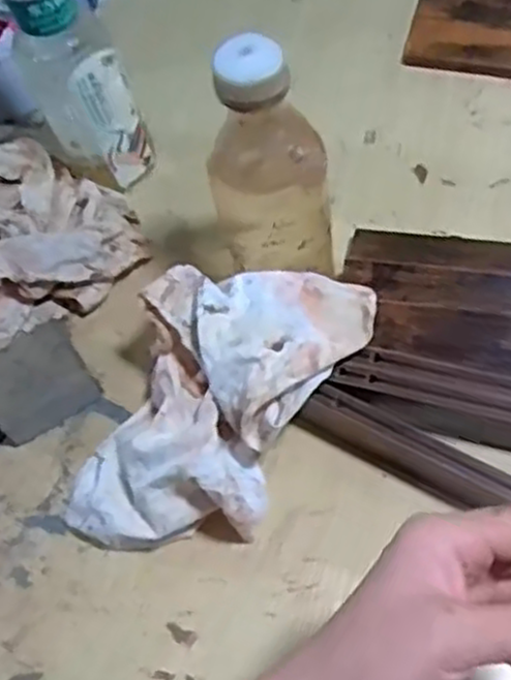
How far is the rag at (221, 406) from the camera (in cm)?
51.4
